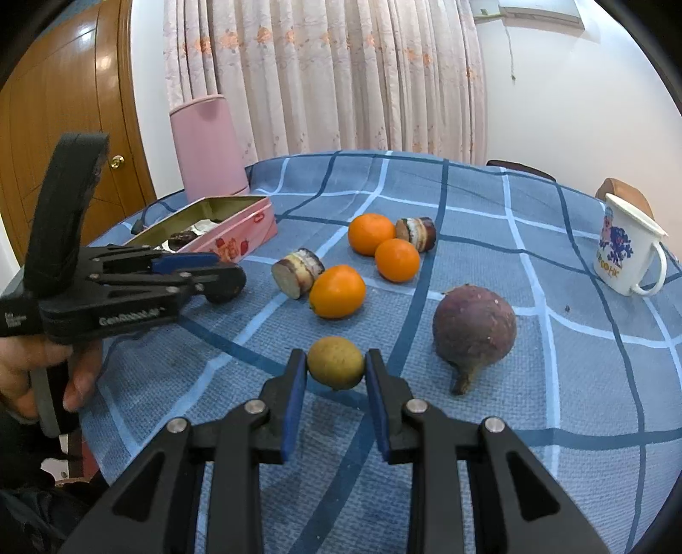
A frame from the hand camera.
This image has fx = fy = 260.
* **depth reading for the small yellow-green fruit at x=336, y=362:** 109 millimetres.
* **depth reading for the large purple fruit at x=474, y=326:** 116 millimetres.
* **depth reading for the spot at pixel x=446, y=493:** 41 millimetres.
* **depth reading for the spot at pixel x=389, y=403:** 79 millimetres.
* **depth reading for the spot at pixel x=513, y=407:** 112 millimetres.
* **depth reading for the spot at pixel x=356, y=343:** 168 millimetres.
